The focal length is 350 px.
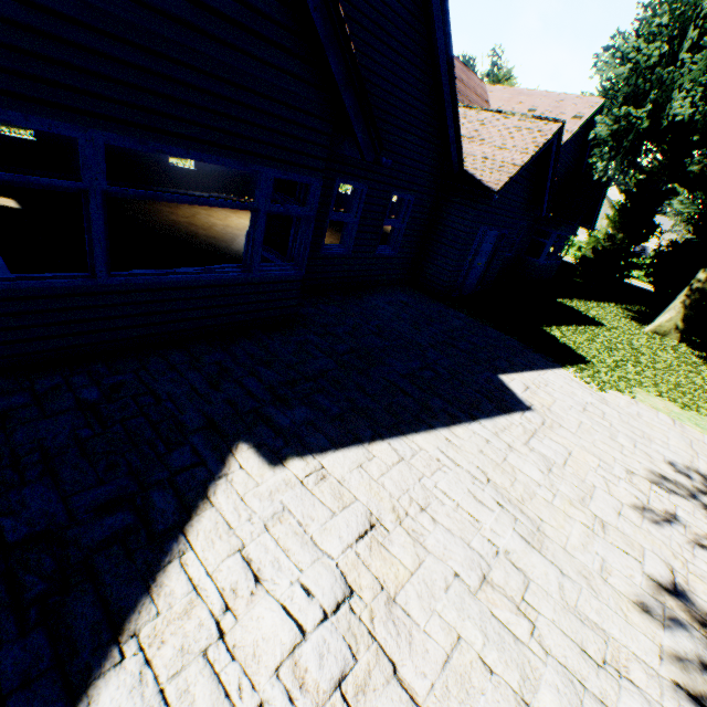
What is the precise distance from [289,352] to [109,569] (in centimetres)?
370

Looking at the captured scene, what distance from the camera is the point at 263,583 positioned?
2736mm

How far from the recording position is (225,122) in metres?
4.24

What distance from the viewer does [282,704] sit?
7.15 feet

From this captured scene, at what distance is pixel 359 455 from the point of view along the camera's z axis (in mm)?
4203

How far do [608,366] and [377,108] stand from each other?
8.57m

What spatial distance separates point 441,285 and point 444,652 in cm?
964

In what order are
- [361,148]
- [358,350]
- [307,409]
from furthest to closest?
[358,350], [361,148], [307,409]

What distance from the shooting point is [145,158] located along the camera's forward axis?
13.2m

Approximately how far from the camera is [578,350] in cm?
1004

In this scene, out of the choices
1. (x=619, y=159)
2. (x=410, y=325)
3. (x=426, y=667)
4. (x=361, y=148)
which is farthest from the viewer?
(x=619, y=159)

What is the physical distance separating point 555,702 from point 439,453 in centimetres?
241

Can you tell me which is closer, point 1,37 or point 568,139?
point 1,37

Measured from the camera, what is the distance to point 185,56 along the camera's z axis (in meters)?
3.66

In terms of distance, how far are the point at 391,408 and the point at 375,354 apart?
160 cm

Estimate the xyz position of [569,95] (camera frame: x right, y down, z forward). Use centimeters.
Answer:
(946, -1130, 1548)

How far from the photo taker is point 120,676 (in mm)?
2102

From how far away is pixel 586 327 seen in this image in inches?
493

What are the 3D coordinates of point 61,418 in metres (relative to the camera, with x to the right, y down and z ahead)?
(-2.95, 0.65, 3.57)

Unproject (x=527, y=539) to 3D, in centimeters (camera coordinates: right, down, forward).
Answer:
(186, 199, 377)

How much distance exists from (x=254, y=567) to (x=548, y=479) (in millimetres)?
3898

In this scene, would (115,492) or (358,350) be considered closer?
(115,492)

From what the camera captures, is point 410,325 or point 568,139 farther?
point 568,139
